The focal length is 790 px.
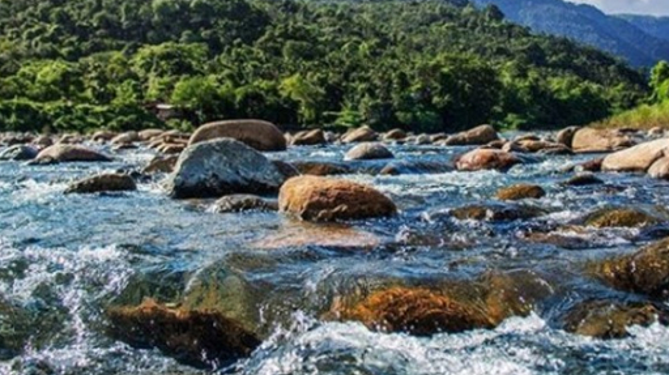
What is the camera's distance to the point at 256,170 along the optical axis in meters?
13.8

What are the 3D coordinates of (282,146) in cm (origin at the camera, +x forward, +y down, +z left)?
(2635, -135, 171)

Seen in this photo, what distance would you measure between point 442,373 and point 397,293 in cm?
134

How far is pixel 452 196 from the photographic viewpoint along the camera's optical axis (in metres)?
12.7

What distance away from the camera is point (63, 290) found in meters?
6.87

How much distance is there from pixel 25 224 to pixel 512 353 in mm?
7476

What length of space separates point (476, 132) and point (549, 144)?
5971mm

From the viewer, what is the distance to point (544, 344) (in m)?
5.40

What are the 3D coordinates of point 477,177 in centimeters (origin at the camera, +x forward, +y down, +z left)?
(1597, -21, -292)

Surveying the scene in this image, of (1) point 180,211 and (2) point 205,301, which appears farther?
(1) point 180,211

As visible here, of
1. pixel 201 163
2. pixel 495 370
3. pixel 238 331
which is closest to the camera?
pixel 495 370

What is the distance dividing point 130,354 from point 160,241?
3.63 metres

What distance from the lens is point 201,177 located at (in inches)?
527

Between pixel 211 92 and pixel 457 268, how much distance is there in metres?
59.9

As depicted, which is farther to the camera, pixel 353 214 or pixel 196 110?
pixel 196 110

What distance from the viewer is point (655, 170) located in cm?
1517

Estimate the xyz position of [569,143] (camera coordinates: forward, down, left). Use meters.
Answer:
(26.49, -1.51, -7.98)

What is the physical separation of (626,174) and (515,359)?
11.7 metres

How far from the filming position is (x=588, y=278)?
6.86 meters

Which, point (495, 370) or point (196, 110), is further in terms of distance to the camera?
point (196, 110)

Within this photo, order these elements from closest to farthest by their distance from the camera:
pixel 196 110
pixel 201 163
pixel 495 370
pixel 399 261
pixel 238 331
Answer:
1. pixel 495 370
2. pixel 238 331
3. pixel 399 261
4. pixel 201 163
5. pixel 196 110

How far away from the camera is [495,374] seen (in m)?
4.80

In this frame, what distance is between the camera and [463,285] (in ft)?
22.2
